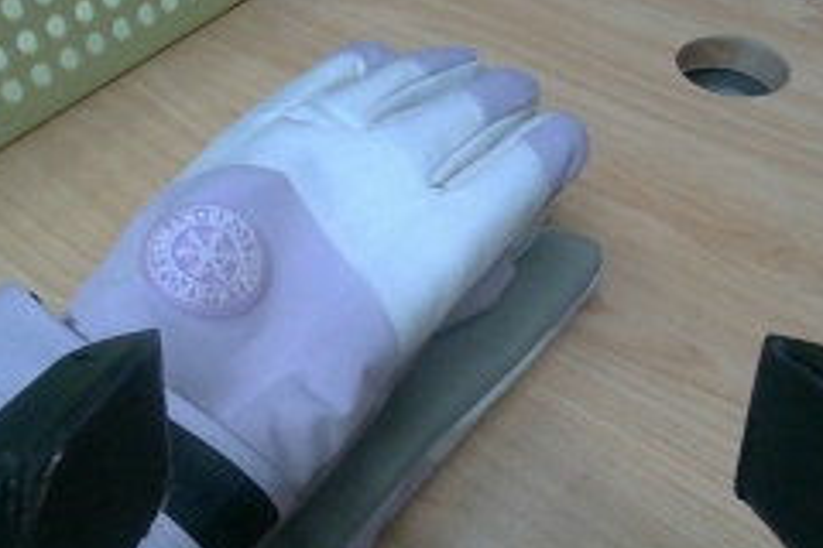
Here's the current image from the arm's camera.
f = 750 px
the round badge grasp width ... 28 millimeters.
